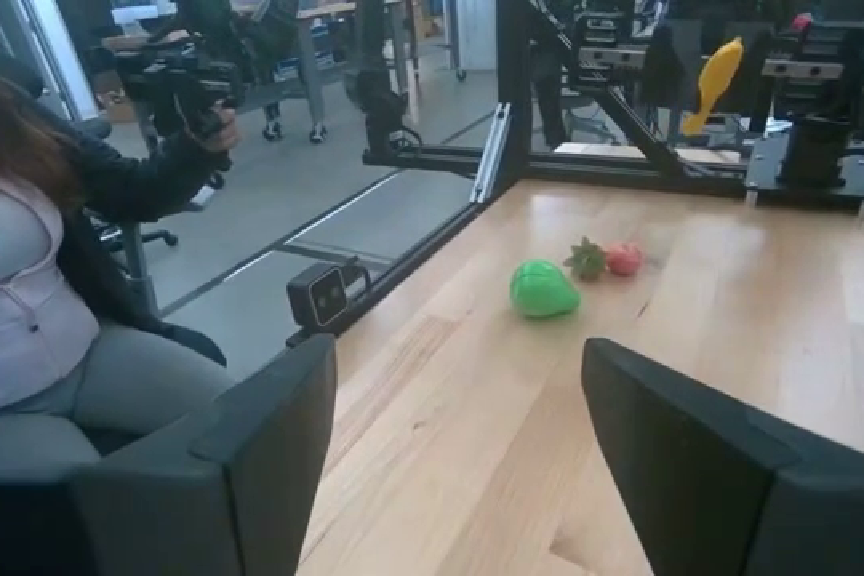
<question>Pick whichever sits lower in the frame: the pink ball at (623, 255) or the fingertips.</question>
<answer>the fingertips</answer>
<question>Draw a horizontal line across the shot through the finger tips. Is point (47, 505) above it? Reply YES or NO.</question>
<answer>NO</answer>
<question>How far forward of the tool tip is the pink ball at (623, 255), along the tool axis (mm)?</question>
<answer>386 mm</answer>
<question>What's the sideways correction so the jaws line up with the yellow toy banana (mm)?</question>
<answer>177 mm right</answer>
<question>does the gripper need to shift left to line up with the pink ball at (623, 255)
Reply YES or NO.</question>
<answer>NO</answer>
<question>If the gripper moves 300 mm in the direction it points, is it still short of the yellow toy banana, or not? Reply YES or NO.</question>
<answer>NO</answer>
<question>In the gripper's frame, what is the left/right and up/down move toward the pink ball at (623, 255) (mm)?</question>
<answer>194 mm right, 95 mm down</answer>
